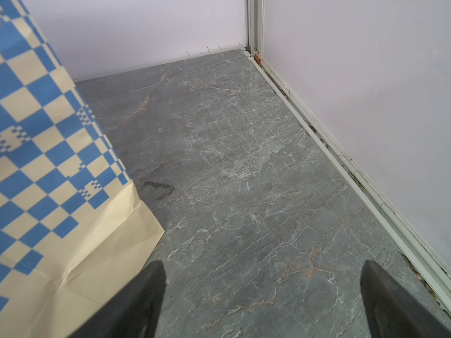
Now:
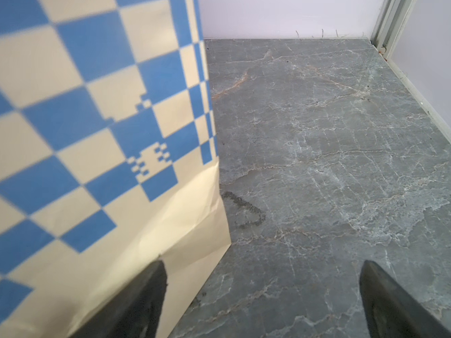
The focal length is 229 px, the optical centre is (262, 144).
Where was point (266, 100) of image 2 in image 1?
[167, 113]
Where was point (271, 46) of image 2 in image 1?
[165, 70]
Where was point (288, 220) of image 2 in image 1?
[189, 184]
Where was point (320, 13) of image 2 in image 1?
[200, 35]
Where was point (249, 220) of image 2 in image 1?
[163, 193]
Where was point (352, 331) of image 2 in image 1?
[228, 226]
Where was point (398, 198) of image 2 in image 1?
[256, 152]
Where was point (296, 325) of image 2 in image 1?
[198, 234]
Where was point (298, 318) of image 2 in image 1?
[199, 231]
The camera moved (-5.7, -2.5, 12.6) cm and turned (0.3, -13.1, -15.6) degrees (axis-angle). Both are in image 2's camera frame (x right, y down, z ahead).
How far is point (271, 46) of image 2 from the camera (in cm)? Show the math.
Match in image 1: (165, 70)
Lens distortion: small, but non-square pixels can throw off triangulation
Estimated depth ≈ 36.9 cm
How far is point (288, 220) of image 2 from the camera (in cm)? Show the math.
Match in image 1: (189, 184)
Lens distortion: small, but non-square pixels can throw off triangulation
Estimated depth ≈ 18.6 cm
